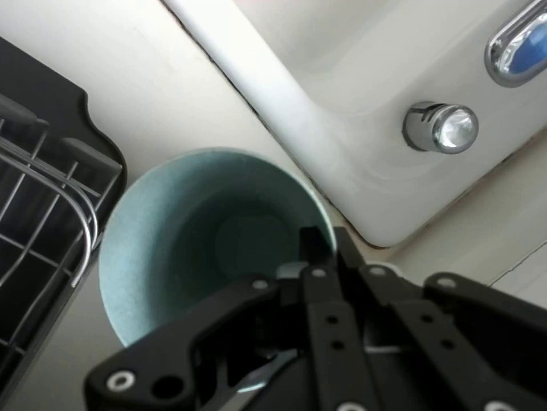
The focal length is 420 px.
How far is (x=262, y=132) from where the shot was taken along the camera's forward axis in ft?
1.30

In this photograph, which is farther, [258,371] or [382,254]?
[382,254]

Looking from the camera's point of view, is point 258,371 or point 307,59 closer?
point 258,371

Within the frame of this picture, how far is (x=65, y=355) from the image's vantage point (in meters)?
0.42

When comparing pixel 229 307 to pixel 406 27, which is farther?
pixel 406 27

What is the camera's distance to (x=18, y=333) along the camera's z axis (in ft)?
1.18

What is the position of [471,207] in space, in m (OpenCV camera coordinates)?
(0.189, 0.002, 0.411)

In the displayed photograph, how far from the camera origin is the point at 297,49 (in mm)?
386

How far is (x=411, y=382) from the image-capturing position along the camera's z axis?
0.289ft

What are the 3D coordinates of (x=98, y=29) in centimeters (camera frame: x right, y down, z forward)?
(-14.9, -15.0, 35.0)

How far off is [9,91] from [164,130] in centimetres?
12.8

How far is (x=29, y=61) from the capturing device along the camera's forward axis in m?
0.33

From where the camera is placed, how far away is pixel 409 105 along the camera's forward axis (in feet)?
1.33

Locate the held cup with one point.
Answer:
(156,228)

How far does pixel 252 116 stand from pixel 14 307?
272 millimetres

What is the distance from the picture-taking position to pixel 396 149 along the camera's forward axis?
411 millimetres

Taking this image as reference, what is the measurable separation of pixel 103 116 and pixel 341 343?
1.124ft

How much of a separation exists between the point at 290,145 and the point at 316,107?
42 mm
